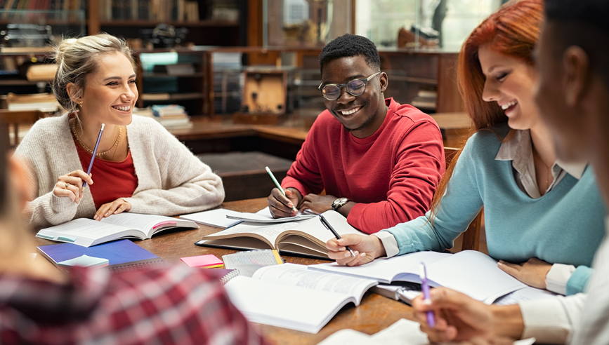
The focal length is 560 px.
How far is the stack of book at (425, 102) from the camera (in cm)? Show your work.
Opposite edges: (411, 102), (436, 102)
Actual size ~ 18.6 cm
Apparent size = 436 - 411 = 25 px
Distance from the camera = focal length * actual size / apparent size = 560 * 18.6 / 25 = 416.6 cm
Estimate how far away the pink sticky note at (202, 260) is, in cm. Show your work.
Opposite edges: (183, 262), (221, 260)
Actual size ~ 9.9 cm
Apparent size = sqrt((221 - 183)**2 + (262 - 260)**2) = 38 px
Distance from the camera = focal length * actual size / apparent size = 560 * 9.9 / 38 = 145.9 cm
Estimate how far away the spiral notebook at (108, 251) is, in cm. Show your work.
Opposite edges: (38, 247), (164, 262)
Actual size ~ 34.5 cm
Apparent size = sqrt((164 - 38)**2 + (262 - 247)**2) = 127 px
Distance from the camera = focal length * actual size / apparent size = 560 * 34.5 / 127 = 152.1 cm
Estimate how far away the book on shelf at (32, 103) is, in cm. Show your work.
Opposite edges: (6, 102), (58, 102)
Actual size ~ 36.3 cm
Apparent size = 58 - 6 = 52 px
Distance from the camera = focal length * actual size / apparent size = 560 * 36.3 / 52 = 390.9 cm
